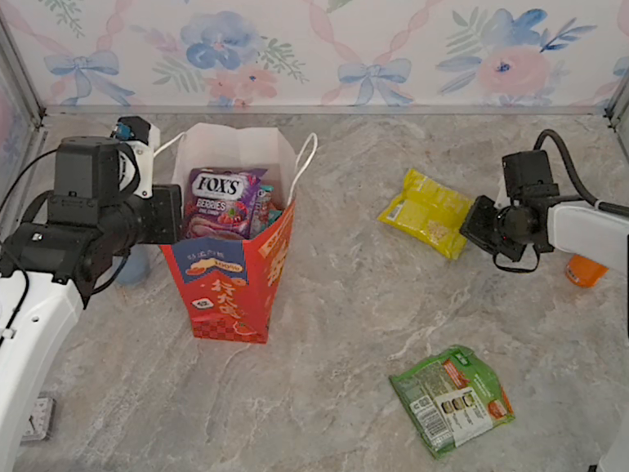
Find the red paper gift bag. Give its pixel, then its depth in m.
(227, 287), 0.810 m
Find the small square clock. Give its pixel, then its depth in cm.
(38, 427), 81.8 cm
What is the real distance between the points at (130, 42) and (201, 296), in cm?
54.4
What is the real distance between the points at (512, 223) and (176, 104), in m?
0.705
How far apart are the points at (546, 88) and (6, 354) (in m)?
1.112
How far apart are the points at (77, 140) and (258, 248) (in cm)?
25.5
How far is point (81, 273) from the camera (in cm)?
52.5
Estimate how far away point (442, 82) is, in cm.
122.9
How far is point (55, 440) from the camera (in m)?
0.835
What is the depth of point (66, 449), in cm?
82.6
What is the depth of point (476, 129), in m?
1.211
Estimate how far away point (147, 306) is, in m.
0.960
